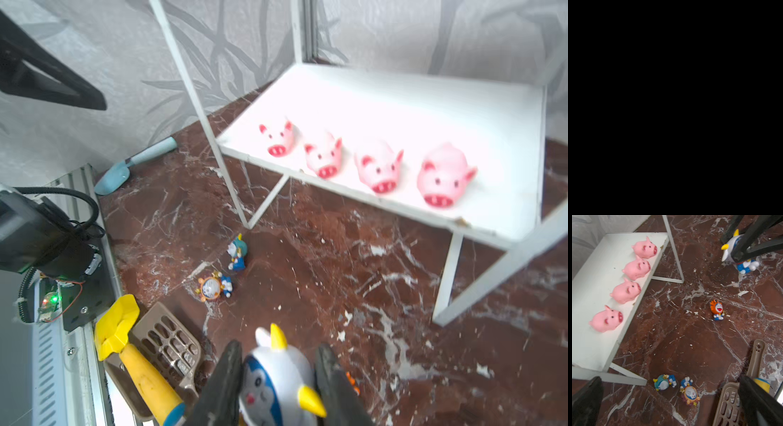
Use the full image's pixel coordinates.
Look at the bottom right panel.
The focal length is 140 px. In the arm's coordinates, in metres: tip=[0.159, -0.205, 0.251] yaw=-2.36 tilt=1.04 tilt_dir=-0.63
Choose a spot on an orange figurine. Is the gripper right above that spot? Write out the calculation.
Orange figurine: at (717, 310)
Where the gripper would land: (699, 392)
Offset right in the image ≈ 0.066 m
Offset up in the image ≈ 0.163 m
Image right, in the arm's axes = (cos(yaw), sin(yaw)) = (cos(-2.36), sin(-2.36)) = (-0.710, -0.704)
Image up, in the arm's axes = (-sin(yaw), cos(yaw)) = (0.704, -0.710)
Move = offset right × image right + offset up × image up = 0.066 × (-0.710, -0.704) + 0.163 × (0.704, -0.710) = (0.068, -0.162) m
Goal = tip + move = (0.159, -0.205) + (0.068, -0.162) = (0.227, -0.367) m
Length of the move = √(0.068² + (-0.162)²) = 0.176 m
Lined up (within 0.02 m)? 0.176 ≥ 0.02, so no
